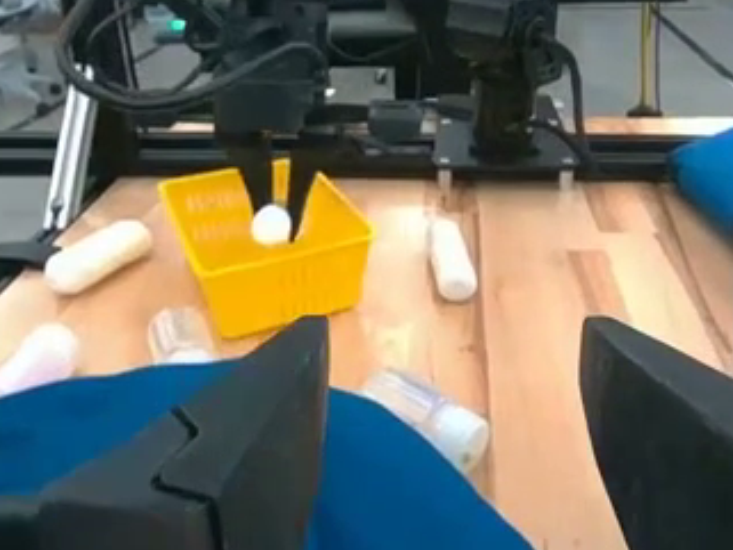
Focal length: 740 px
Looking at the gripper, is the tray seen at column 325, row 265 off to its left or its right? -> left
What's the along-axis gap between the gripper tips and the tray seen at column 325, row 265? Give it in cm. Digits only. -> 32.5
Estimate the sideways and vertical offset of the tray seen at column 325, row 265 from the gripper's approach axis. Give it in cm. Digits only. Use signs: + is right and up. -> [-5.7, -13.5]
